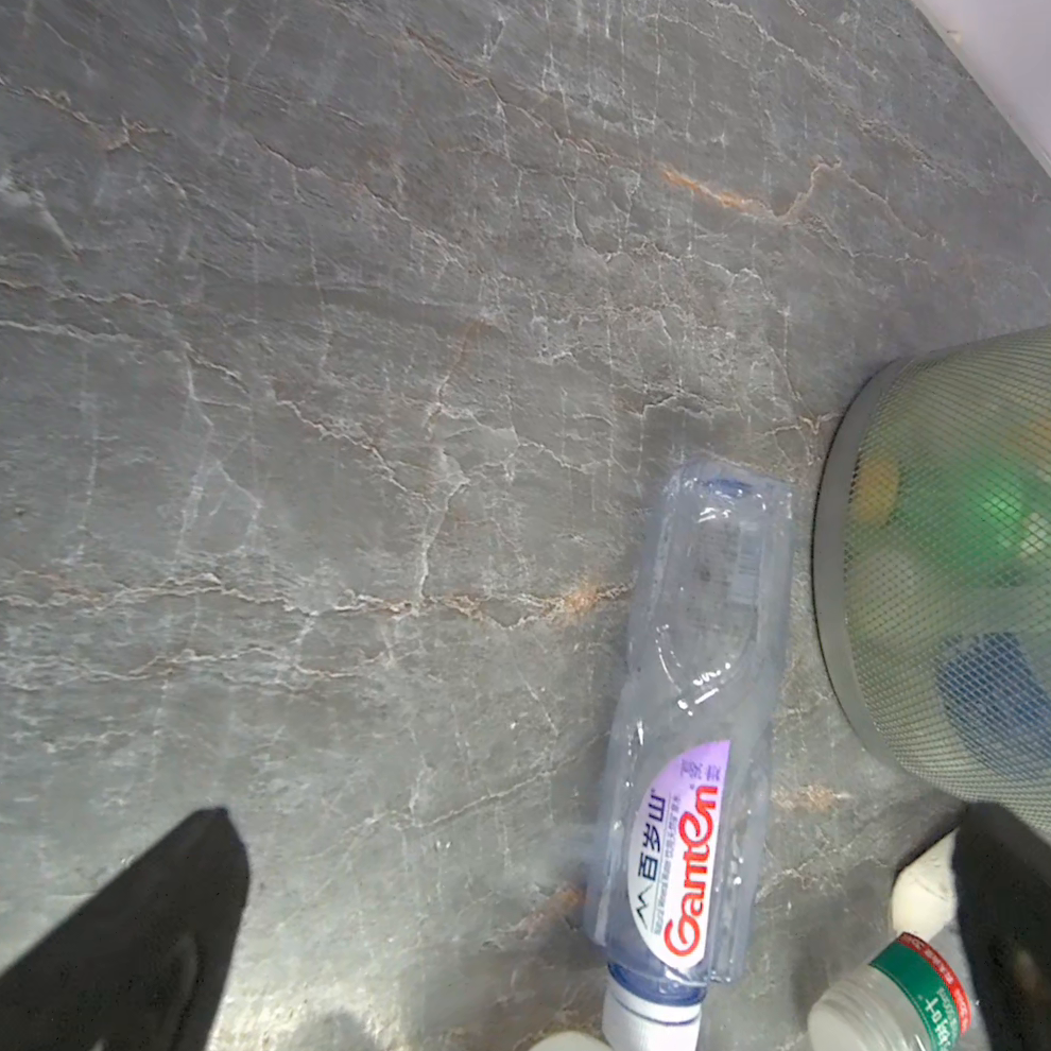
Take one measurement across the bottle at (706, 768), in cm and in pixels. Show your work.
True size ~ 5.5 cm
Edges: (608, 754), (769, 777)
Size in pixels = sqrt((769 - 608)**2 + (777 - 754)**2) = 163 px
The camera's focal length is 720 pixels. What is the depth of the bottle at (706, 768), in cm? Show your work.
Depth = focal length * true size / size in pixels = 720 * 5.5 / 163 = 24.3 cm
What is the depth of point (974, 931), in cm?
8.9
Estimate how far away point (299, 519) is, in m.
0.213
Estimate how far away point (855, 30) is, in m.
0.379
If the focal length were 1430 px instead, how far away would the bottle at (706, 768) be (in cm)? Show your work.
Depth = focal length * true size / size in pixels = 1430 * 5.5 / 163 = 48.3 cm
